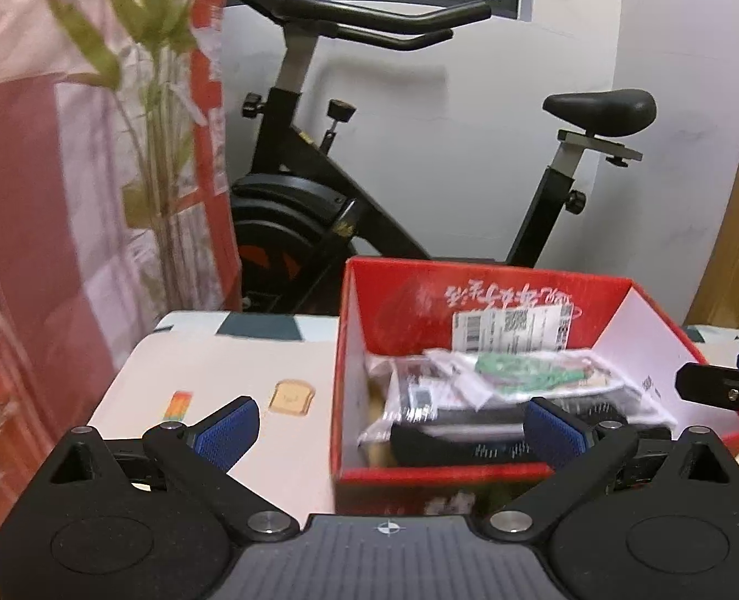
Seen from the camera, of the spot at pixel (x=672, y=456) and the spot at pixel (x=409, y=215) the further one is the spot at pixel (x=409, y=215).
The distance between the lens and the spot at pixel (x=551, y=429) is 10.9 cm.
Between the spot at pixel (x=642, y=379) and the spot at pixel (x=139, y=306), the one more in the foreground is the spot at pixel (x=642, y=379).
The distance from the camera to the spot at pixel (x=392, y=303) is 37.1 cm.
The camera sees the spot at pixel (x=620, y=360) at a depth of 34.4 cm.
